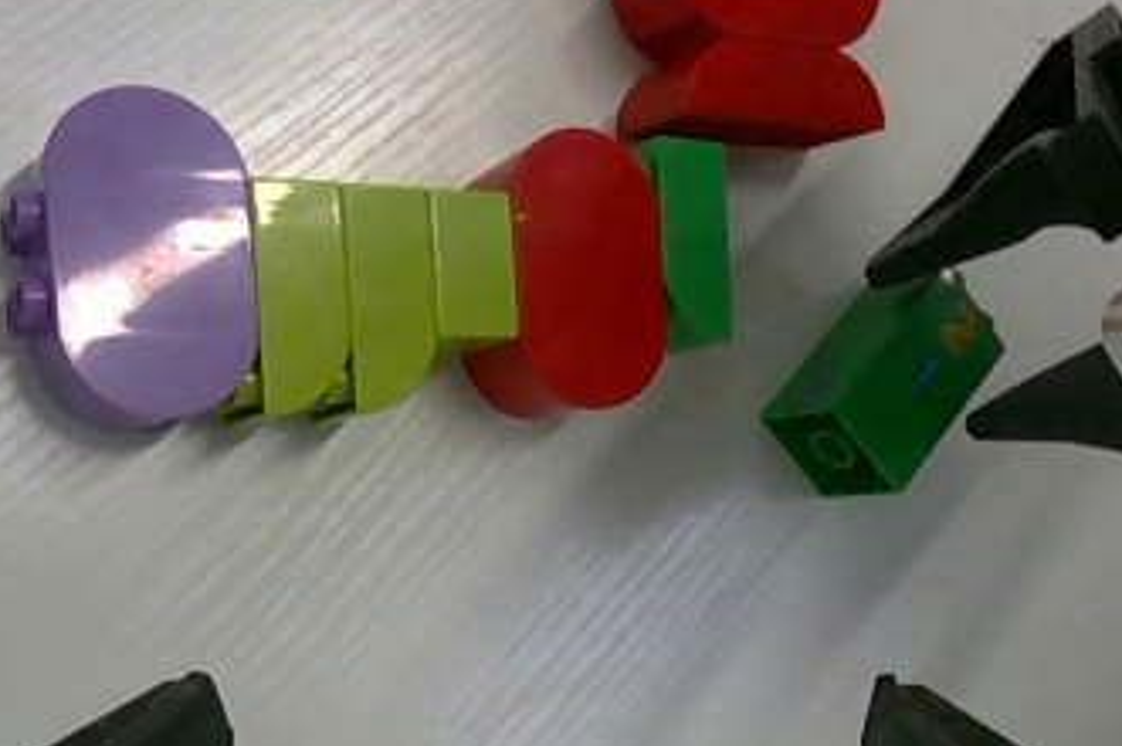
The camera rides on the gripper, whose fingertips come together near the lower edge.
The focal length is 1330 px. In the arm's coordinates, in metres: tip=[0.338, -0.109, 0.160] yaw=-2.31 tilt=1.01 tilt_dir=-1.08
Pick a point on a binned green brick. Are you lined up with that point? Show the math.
Binned green brick: pixel (689, 167)
Where the gripper would land if lowered straight down: (225, 673)
Error right in the image ≈ 0.100 m
Error up in the image ≈ 0.116 m
Image right, in the arm's axes = (cos(yaw), sin(yaw)) = (cos(-2.31), sin(-2.31)) = (-0.674, -0.739)
Image up, in the arm's axes = (-sin(yaw), cos(yaw)) = (0.739, -0.674)
Move = error right × image right + error up × image up = 0.100 × (-0.674, -0.739) + 0.116 × (0.739, -0.674) = (0.018, -0.152) m
Target = tip + move = (0.338, -0.109) + (0.018, -0.152) = (0.356, -0.261) m
Length of the move = √(0.018² + (-0.152)²) = 0.153 m
Lined up (within 0.02 m)? 0.153 ≥ 0.02, so no
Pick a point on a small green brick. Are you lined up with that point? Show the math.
Small green brick: pixel (883, 388)
Where the gripper would land if lowered straight down: (225, 673)
Error right in the image ≈ 0.159 m
Error up in the image ≈ 0.069 m
Image right, in the arm's axes = (cos(yaw), sin(yaw)) = (cos(-2.31), sin(-2.31)) = (-0.674, -0.739)
Image up, in the arm's axes = (-sin(yaw), cos(yaw)) = (0.739, -0.674)
Move = error right × image right + error up × image up = 0.159 × (-0.674, -0.739) + 0.069 × (0.739, -0.674) = (-0.056, -0.164) m
Target = tip + move = (0.338, -0.109) + (-0.056, -0.164) = (0.282, -0.273) m
Length of the move = √((-0.056)² + (-0.164)²) = 0.173 m
Lined up (within 0.02 m)? 0.173 ≥ 0.02, so no
